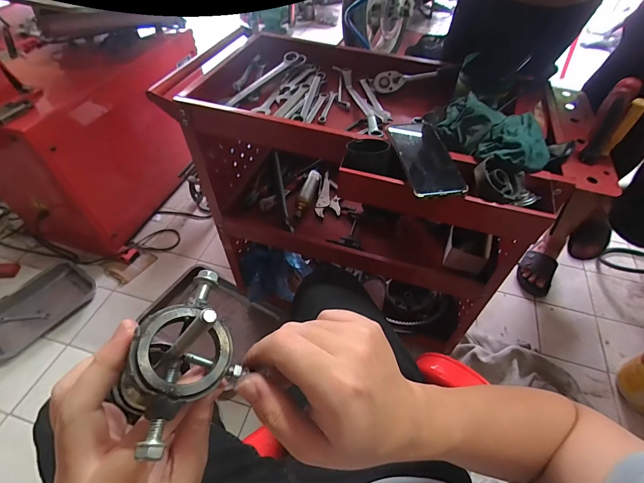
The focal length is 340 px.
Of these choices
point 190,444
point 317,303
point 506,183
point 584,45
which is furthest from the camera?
point 584,45

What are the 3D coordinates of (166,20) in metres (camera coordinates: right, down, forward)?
(-0.504, -0.717, 1.128)

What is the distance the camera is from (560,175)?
1.539 feet

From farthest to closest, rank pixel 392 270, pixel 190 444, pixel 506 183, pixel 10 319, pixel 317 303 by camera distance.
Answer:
pixel 10 319 → pixel 392 270 → pixel 317 303 → pixel 506 183 → pixel 190 444

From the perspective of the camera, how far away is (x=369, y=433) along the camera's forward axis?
0.185 metres

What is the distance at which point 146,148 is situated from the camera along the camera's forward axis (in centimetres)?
119.2

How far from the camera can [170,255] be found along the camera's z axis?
123.3cm

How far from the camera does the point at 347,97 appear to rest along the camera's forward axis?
69.3cm

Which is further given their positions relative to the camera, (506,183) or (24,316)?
(24,316)

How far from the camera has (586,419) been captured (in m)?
0.296

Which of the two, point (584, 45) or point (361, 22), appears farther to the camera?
point (584, 45)

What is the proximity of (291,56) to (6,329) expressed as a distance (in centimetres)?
113.6

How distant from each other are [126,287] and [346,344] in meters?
1.147

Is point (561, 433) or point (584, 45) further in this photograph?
point (584, 45)

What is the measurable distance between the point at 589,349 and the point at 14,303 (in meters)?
1.777

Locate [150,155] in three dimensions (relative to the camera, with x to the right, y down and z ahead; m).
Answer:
(-0.603, -0.302, 1.221)

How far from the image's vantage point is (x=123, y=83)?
104.4 centimetres

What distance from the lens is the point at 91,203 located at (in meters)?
1.051

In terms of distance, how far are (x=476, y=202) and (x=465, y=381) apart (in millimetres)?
238

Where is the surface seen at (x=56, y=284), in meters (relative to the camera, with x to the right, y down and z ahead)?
(-0.848, 0.140, 1.116)

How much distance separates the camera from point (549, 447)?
0.888 feet

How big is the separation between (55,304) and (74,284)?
0.074 metres

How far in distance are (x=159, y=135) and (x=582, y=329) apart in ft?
5.109
